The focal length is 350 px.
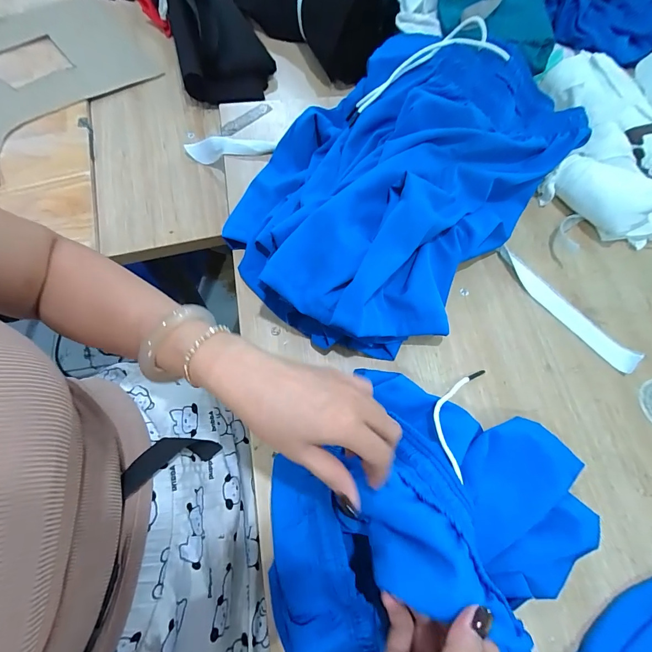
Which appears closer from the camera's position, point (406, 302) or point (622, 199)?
point (406, 302)

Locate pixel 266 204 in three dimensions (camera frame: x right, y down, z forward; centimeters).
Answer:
(-8.3, -17.0, 49.6)

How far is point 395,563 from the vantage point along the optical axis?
0.25 m

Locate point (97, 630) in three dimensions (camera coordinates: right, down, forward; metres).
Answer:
(-0.172, 0.229, 0.266)

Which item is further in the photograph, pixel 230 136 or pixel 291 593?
pixel 230 136

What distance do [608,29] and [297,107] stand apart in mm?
720

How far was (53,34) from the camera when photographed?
26.96 inches

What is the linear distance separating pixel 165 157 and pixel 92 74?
248 millimetres

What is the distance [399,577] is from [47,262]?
36.1cm

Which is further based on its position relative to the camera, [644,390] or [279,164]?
[279,164]

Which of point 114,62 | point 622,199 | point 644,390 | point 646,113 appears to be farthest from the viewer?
point 114,62

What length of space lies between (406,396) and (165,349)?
256mm

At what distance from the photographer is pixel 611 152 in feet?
1.74

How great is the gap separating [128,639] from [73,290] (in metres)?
0.29

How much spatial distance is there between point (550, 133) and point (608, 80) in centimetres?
22.4

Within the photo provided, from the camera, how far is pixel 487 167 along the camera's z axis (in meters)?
0.47

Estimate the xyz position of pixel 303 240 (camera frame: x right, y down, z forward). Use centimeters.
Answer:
(-2.5, -9.5, 39.4)

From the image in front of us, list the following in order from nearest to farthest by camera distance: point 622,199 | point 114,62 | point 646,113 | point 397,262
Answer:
point 397,262 < point 622,199 < point 646,113 < point 114,62

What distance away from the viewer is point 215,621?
335 millimetres

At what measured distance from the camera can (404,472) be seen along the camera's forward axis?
315mm

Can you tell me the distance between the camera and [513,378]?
0.43m

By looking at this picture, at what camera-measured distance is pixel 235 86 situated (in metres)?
0.64

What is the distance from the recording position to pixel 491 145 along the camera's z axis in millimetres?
465
